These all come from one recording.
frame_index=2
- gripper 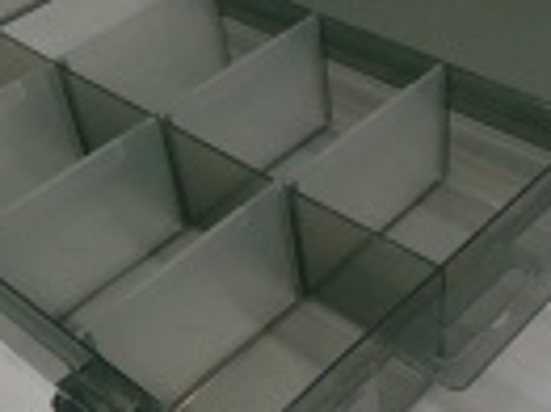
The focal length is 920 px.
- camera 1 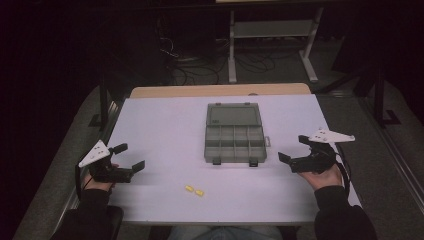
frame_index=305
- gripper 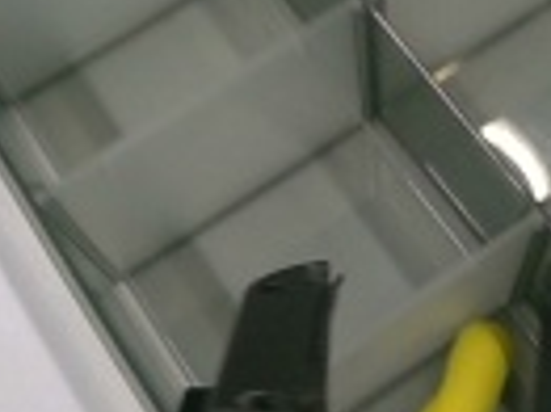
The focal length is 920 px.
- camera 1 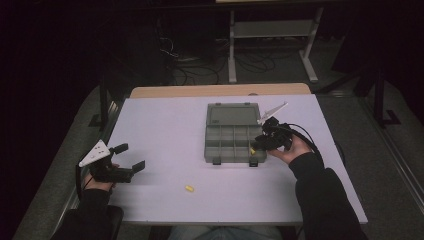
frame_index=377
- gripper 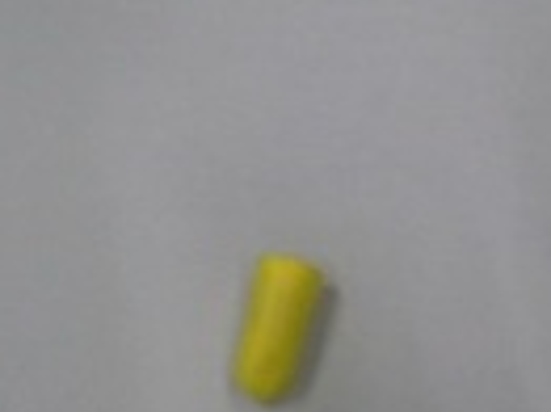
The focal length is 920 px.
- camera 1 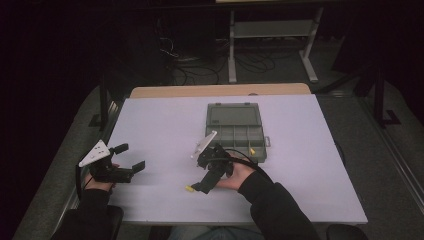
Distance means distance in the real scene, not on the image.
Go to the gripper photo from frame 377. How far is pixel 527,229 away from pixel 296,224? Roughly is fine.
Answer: 2 inches
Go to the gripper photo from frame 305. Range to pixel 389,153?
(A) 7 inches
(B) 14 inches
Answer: (A) 7 inches
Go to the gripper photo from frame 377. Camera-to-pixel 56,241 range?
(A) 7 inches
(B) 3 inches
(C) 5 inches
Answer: (A) 7 inches
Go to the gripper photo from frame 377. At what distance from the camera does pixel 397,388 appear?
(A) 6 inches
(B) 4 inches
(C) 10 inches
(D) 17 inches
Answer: (A) 6 inches
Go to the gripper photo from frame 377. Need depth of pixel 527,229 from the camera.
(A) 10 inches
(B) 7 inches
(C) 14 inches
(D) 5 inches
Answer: (B) 7 inches
